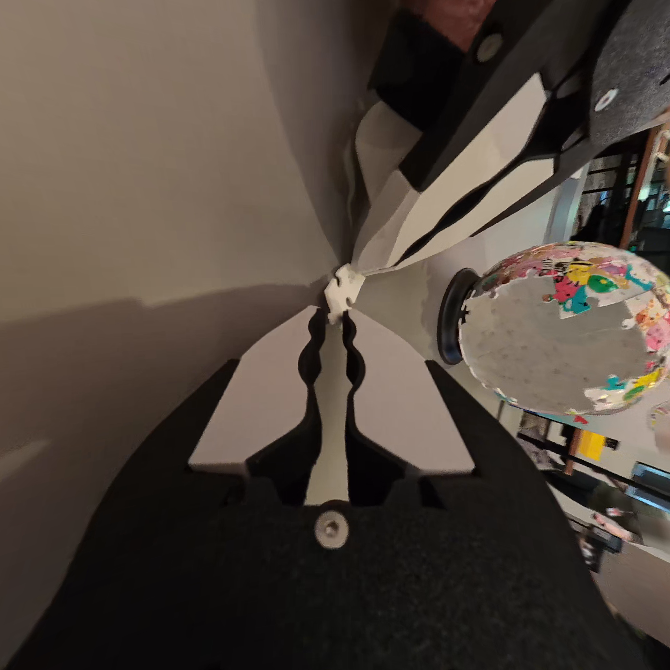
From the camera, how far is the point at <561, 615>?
roughly 4.0 centimetres
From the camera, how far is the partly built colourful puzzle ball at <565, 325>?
roughly 16.6 centimetres
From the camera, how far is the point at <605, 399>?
roughly 17.1 centimetres
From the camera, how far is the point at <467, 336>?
roughly 22.6 centimetres
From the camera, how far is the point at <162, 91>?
roughly 8.6 centimetres
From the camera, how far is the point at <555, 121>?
roughly 10.6 centimetres
